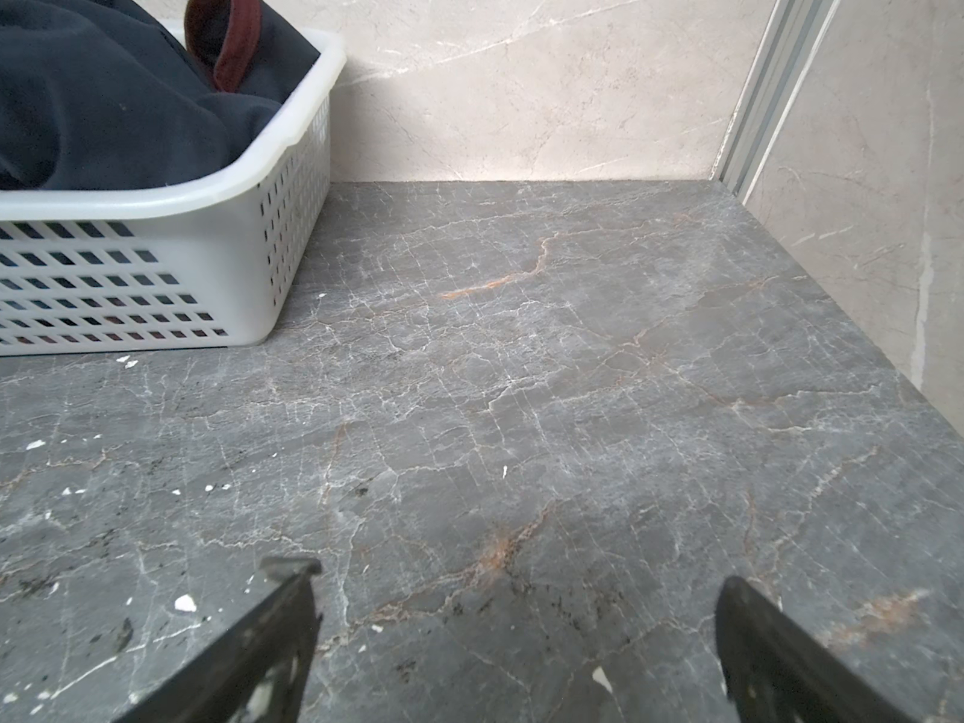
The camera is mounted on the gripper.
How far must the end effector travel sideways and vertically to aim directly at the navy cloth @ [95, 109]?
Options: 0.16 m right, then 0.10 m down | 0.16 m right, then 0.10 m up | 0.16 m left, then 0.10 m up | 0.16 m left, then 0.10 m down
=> 0.16 m left, then 0.10 m up
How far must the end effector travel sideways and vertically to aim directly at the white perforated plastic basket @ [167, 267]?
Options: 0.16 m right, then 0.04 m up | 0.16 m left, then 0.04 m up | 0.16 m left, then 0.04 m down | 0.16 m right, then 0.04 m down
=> 0.16 m left, then 0.04 m up
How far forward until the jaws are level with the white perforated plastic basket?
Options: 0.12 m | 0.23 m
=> 0.12 m
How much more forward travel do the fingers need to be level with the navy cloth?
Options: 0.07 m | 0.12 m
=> 0.12 m
